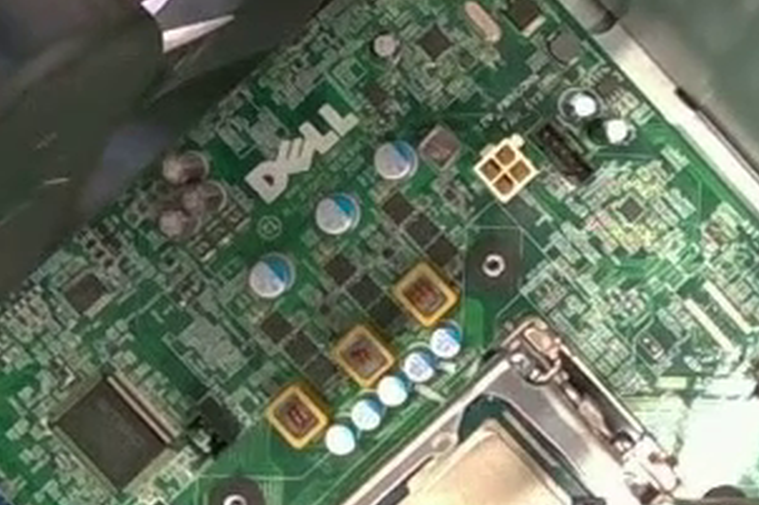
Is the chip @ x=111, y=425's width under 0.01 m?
No
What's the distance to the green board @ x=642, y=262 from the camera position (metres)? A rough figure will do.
The camera is 0.22 m from the green board @ x=642, y=262.
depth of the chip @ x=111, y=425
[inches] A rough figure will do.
8 in from the camera.
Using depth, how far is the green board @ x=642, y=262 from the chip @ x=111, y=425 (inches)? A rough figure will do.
It comes to 5 in.
